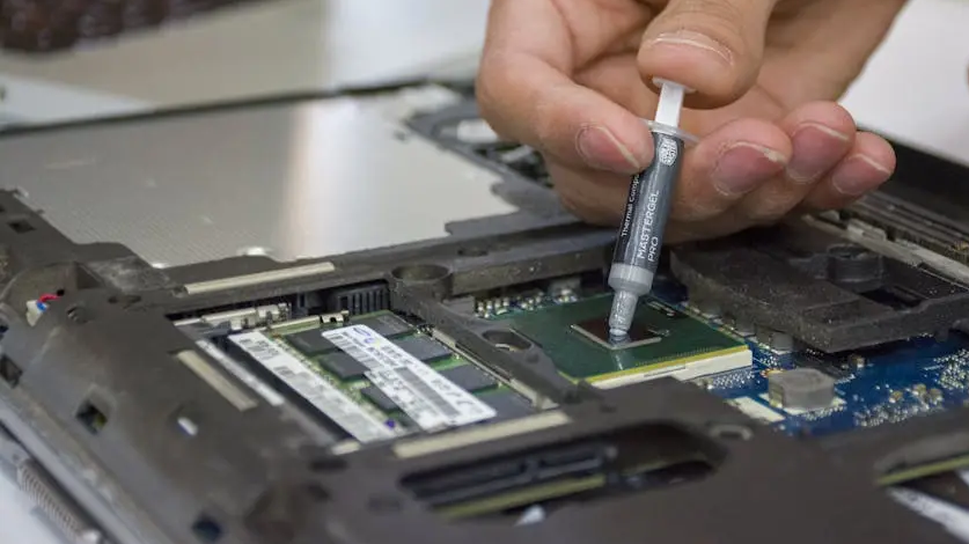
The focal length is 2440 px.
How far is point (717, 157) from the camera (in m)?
0.458
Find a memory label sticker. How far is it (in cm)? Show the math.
Pixel: (411, 381)
Edge pixels: (332, 330), (474, 423)
Apparent size = sqrt((474 - 332)^2 + (423 - 330)^2) = 170 px
Physical size ≈ 2.8 cm
Depth = focal length * physical size / apparent size = 2440 * 2.8 / 170 = 40.2 cm
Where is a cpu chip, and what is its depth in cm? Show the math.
Pixel: (636, 358)
Edge pixels: (497, 321), (749, 355)
Apparent size = sqrt((749 - 497)^2 + (355 - 321)^2) = 254 px
Physical size ≈ 4.5 cm
Depth = focal length * physical size / apparent size = 2440 * 4.5 / 254 = 43.2 cm
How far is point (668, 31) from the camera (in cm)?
45.8
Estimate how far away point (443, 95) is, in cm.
58.4
